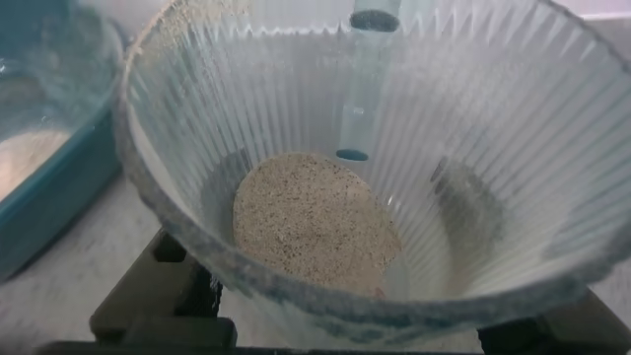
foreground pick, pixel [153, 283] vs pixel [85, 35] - pixel [153, 283]
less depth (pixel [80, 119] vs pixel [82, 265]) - pixel [82, 265]
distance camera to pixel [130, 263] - 21 cm
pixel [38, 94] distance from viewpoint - 25 cm
